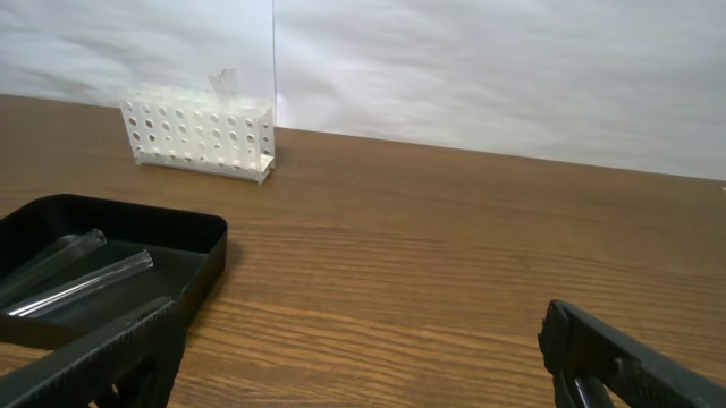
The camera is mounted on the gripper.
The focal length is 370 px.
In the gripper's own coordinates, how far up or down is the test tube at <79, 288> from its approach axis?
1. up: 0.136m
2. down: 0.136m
2.
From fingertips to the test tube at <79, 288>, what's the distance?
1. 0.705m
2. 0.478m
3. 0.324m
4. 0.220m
3.
